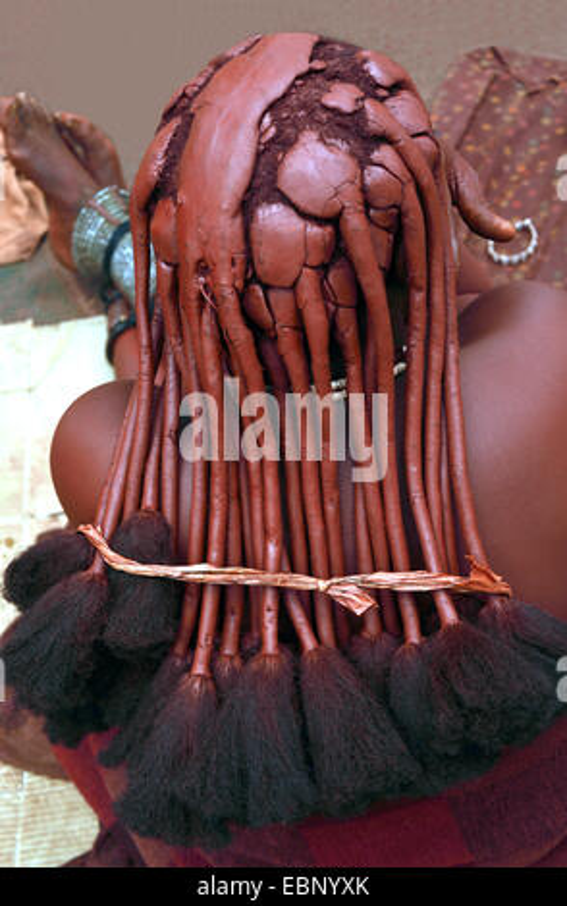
[request] Please verify whether the lens is less than 360 mm from the dark fiber tassel located at (170, 766). Answer yes or no.
[reply] no
[request] Need depth of the surface at (284, 479) from the camera.
[reply] about 947 mm
[request] What's the z-distance of the surface at (369, 162) from the camera?
[reply] about 846 mm
[request] what depth is the surface at (336, 517) at
[reply] about 929 mm
[request] At what distance from the camera does the surface at (242, 292) appear?
[reply] about 858 mm
